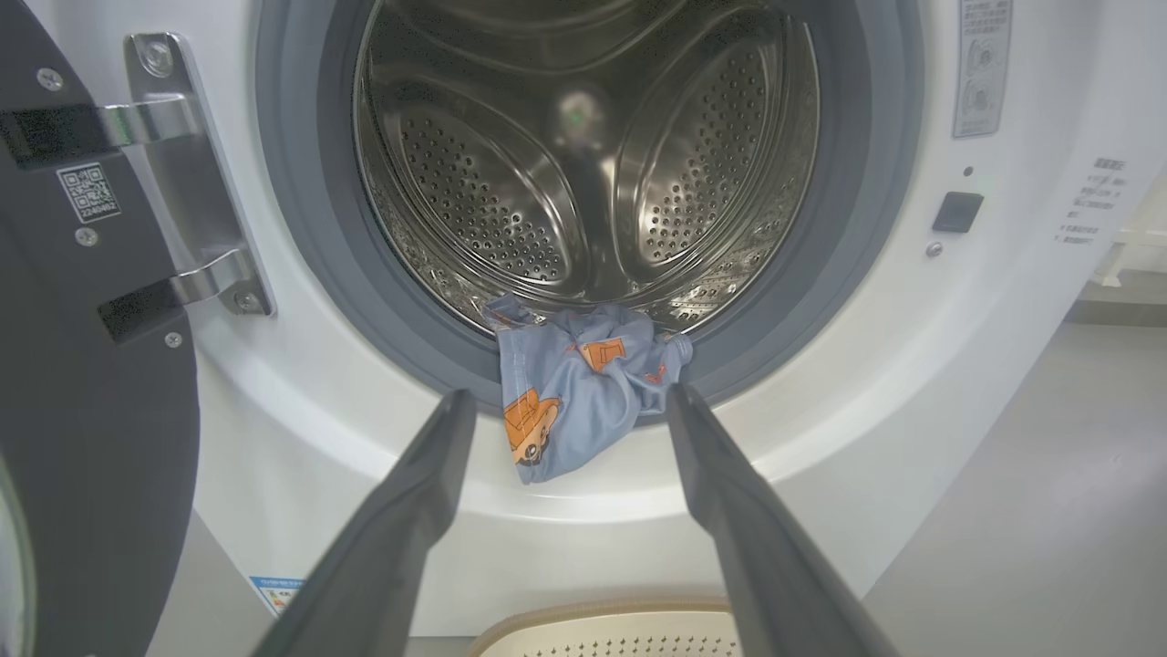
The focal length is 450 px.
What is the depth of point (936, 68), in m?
0.206
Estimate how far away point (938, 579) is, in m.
0.550
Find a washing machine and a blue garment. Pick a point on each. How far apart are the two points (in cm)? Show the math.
Washing machine: pixel (832, 176), depth ≈ 25.2 cm
Blue garment: pixel (589, 368), depth ≈ 31.5 cm
Difference in the image plane ≈ 17.7 cm
Depth difference = 31.5 - 25.2 = 6.3 cm
Distance = √(difference in the image plane² + depth difference²) = √(17.7² + 6.3²) = 18.8 cm
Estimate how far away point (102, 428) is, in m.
0.181
